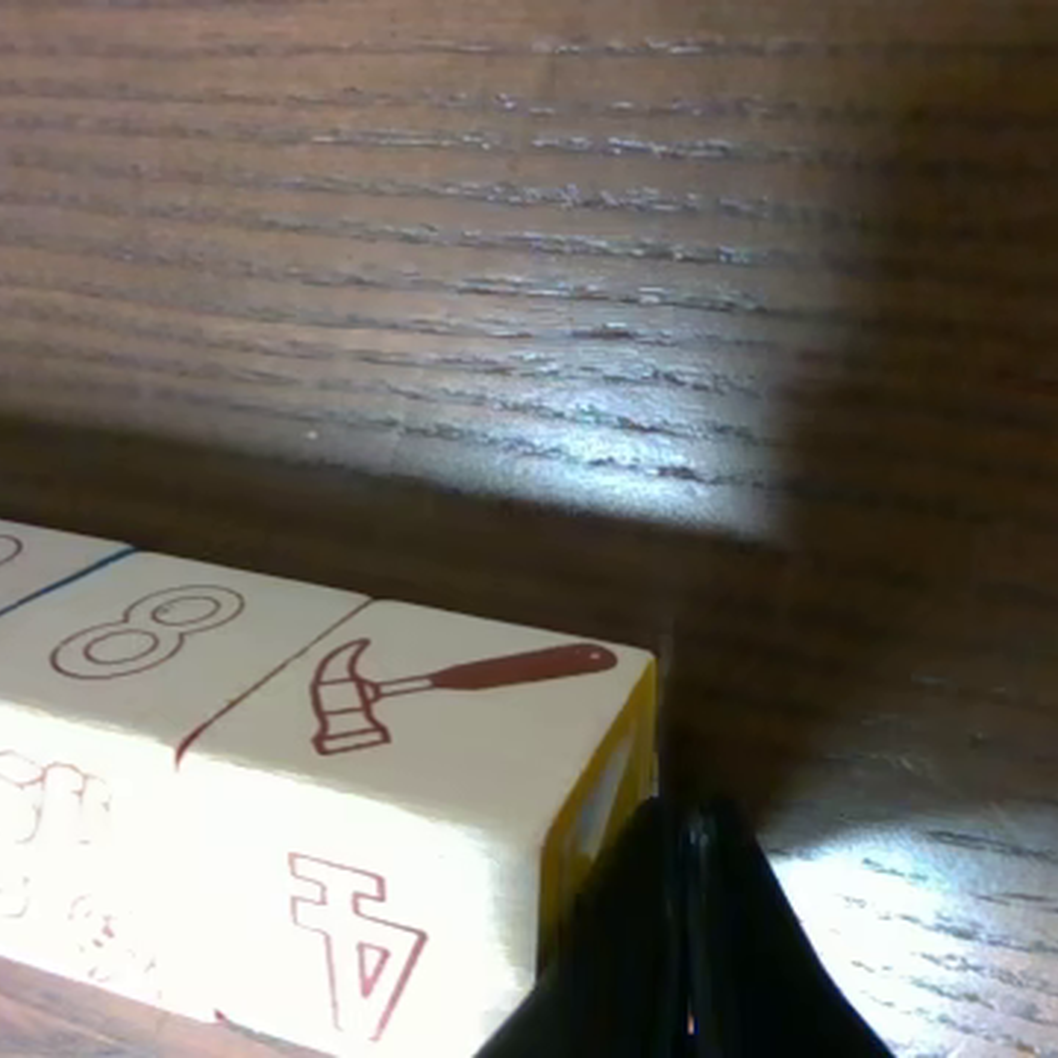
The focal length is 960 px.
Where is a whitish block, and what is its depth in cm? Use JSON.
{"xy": [418, 780], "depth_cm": 7.7}
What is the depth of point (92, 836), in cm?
8.3
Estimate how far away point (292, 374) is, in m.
0.093
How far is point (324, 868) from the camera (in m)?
0.077
